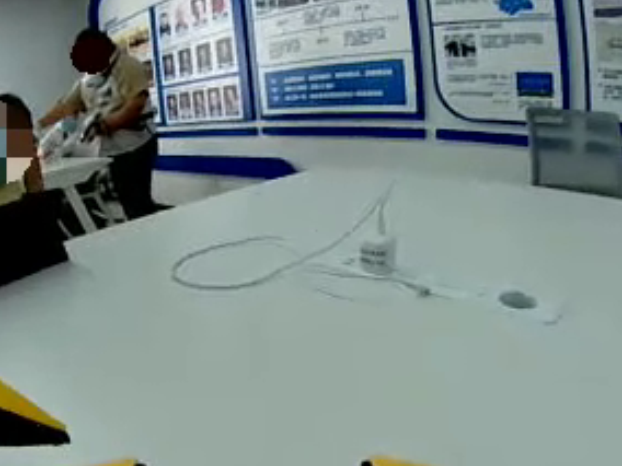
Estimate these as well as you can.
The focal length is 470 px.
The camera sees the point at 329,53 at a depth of 2.54 meters.
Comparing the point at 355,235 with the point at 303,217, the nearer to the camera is the point at 355,235.
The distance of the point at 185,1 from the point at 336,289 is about 3.40 meters.
